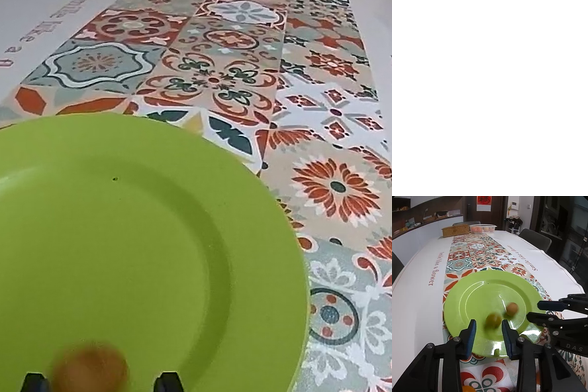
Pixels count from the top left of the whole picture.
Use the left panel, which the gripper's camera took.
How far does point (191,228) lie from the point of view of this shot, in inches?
7.9 inches
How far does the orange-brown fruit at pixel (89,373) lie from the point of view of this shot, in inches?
5.1 inches
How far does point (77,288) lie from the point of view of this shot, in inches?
6.8 inches
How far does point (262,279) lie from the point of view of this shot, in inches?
6.8 inches
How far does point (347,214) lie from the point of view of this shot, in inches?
9.1 inches
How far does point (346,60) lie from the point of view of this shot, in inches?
15.1 inches
